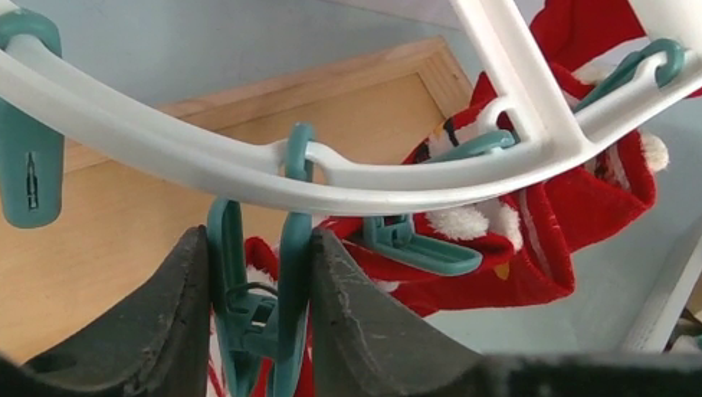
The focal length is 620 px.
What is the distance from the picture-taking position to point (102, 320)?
0.089m

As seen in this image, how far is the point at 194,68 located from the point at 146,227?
0.183 meters

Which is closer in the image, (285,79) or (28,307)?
(28,307)

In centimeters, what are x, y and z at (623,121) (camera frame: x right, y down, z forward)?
(6.9, -2.0, 16.8)

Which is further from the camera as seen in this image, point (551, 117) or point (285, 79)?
point (285, 79)

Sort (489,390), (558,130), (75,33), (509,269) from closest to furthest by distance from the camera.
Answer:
(489,390), (558,130), (509,269), (75,33)

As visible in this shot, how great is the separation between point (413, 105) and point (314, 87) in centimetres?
13.2

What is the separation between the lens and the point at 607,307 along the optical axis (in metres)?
0.695

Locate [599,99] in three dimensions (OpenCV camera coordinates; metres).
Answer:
(0.065, -0.027, 0.174)

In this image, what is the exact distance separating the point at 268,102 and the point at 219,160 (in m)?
0.489

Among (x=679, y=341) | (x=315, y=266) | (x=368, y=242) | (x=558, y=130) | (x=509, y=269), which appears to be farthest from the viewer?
(x=679, y=341)

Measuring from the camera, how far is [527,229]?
21.7cm

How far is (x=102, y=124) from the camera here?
9.8 centimetres

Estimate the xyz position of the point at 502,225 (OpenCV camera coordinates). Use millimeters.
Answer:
(49, 8, 211)

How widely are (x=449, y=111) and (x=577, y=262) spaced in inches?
8.33

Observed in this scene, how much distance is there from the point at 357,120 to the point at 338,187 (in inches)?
21.21

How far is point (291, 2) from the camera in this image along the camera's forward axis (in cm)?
69.2

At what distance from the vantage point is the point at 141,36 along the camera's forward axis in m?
0.598

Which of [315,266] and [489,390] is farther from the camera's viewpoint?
[315,266]

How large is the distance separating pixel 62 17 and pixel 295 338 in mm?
545

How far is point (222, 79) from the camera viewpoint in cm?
61.6

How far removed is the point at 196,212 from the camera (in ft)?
1.779

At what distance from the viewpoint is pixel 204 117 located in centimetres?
54.6
